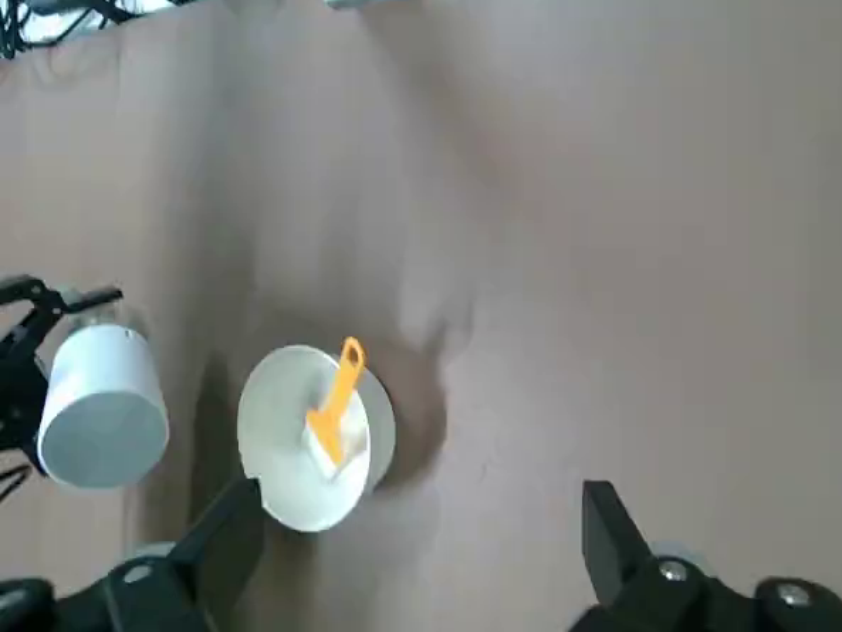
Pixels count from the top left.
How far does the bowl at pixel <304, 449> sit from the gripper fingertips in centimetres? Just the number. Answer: 27.9
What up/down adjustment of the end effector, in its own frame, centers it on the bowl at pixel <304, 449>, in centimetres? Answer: down by 9.0
